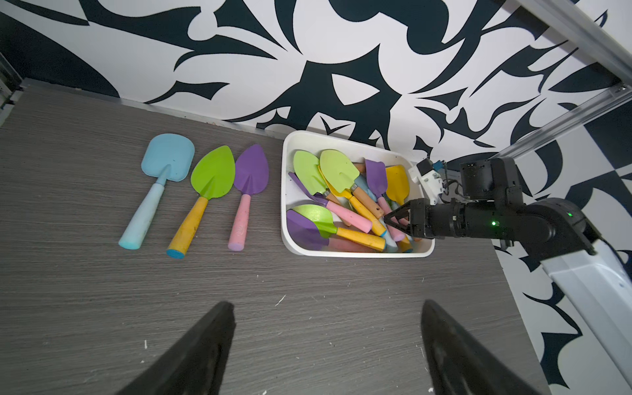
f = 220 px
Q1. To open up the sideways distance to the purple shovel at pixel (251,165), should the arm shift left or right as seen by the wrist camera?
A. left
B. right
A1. B

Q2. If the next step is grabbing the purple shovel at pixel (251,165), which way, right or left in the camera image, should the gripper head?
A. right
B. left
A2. B

